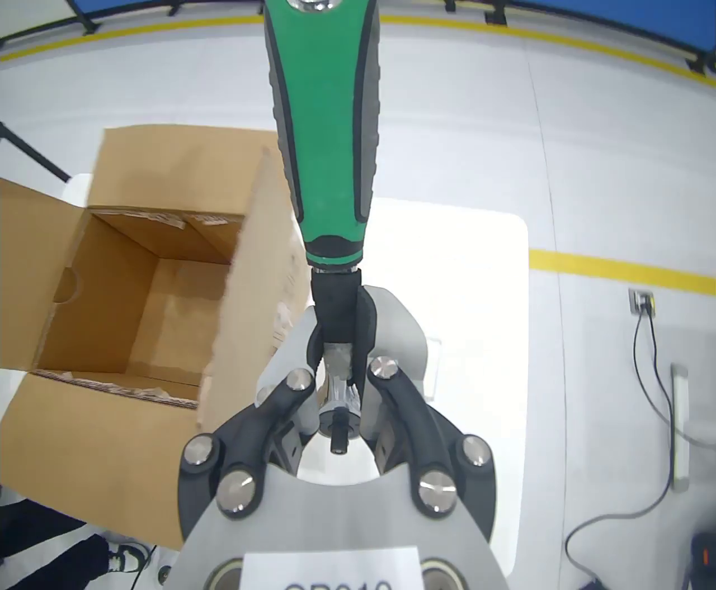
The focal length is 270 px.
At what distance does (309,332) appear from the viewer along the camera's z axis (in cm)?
10.8

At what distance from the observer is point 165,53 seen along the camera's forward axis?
5.900 ft

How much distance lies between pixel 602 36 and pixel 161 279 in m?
3.06

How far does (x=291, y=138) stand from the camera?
71 millimetres

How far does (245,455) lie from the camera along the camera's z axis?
63 mm

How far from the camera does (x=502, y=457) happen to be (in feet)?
1.26

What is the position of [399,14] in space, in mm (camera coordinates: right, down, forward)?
(359, -1947, 1807)

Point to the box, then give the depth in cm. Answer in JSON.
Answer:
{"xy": [140, 290], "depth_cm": 47.2}

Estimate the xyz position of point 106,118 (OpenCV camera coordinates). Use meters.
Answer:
(-1.541, -1.061, 1.597)

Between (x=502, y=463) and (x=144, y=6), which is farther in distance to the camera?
(x=144, y=6)

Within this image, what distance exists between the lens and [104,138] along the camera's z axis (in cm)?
37.2

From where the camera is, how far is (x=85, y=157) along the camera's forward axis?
1.48 meters

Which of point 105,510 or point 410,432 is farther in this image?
point 105,510

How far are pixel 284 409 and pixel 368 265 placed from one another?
0.41 m

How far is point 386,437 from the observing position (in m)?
0.09

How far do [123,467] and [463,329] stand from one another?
0.46 metres

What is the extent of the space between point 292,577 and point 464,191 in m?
1.52

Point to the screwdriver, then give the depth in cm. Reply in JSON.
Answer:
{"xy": [324, 122], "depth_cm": 6.7}

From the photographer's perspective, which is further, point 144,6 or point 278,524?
point 144,6
